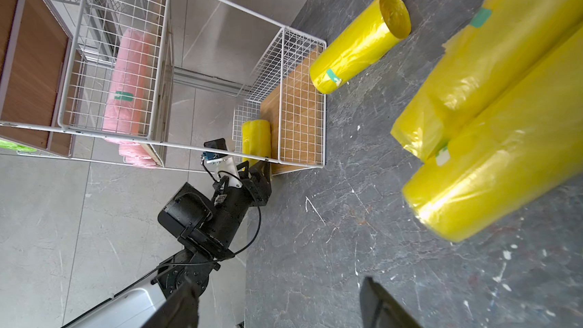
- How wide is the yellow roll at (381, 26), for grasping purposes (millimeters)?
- ~51 mm
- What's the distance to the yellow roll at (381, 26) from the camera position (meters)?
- ~0.230 m
